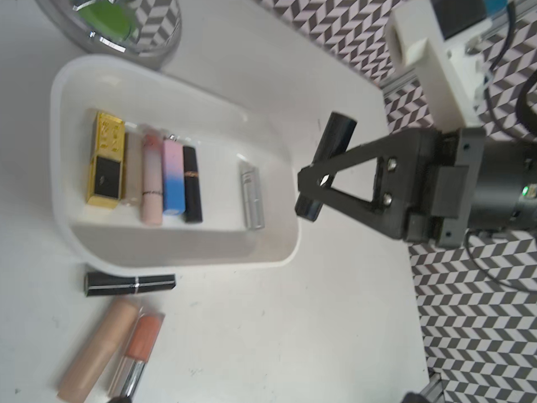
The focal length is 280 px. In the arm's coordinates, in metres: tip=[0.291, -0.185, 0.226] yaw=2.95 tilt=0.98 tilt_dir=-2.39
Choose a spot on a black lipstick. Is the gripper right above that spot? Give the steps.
Black lipstick: pixel (338, 133)
Spot straight below the gripper: (101, 355)
Error right in the image ~ 0.095 m
Error up in the image ~ 0.150 m
Image right, in the arm's axes = (cos(yaw), sin(yaw)) = (cos(2.95), sin(2.95)) = (-0.982, 0.190)
Image up, in the arm's axes = (-sin(yaw), cos(yaw)) = (-0.190, -0.982)
Move = error right * image right + error up * image up = 0.095 * (-0.982, 0.190) + 0.150 * (-0.190, -0.982) = (-0.122, -0.129) m
Goal = tip + move = (0.291, -0.185) + (-0.122, -0.129) = (0.169, -0.314) m
Distance to move = sqrt((-0.122)**2 + (-0.129)**2) = 0.178 m
Lined up (within 0.02 m)? 0.178 >= 0.02, so no
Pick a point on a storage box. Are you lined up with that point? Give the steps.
Storage box: pixel (57, 117)
Spot straight below the gripper: (101, 355)
Error right in the image ~ -0.062 m
Error up in the image ~ 0.163 m
Image right, in the arm's axes = (cos(yaw), sin(yaw)) = (cos(2.95), sin(2.95)) = (-0.982, 0.190)
Image up, in the arm's axes = (-sin(yaw), cos(yaw)) = (-0.190, -0.982)
Move = error right * image right + error up * image up = -0.062 * (-0.982, 0.190) + 0.163 * (-0.190, -0.982) = (0.030, -0.172) m
Goal = tip + move = (0.291, -0.185) + (0.030, -0.172) = (0.321, -0.357) m
Distance to move = sqrt(0.030**2 + (-0.172)**2) = 0.175 m
Lined up (within 0.02 m)? 0.175 >= 0.02, so no
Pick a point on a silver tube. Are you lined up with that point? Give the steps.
Silver tube: pixel (252, 199)
Spot straight below the gripper: (101, 355)
Error right in the image ~ 0.159 m
Error up in the image ~ 0.177 m
Image right, in the arm's axes = (cos(yaw), sin(yaw)) = (cos(2.95), sin(2.95)) = (-0.982, 0.190)
Image up, in the arm's axes = (-sin(yaw), cos(yaw)) = (-0.190, -0.982)
Move = error right * image right + error up * image up = 0.159 * (-0.982, 0.190) + 0.177 * (-0.190, -0.982) = (-0.190, -0.144) m
Goal = tip + move = (0.291, -0.185) + (-0.190, -0.144) = (0.101, -0.329) m
Distance to move = sqrt((-0.190)**2 + (-0.144)**2) = 0.238 m
Lined up (within 0.02 m)? 0.238 >= 0.02, so no
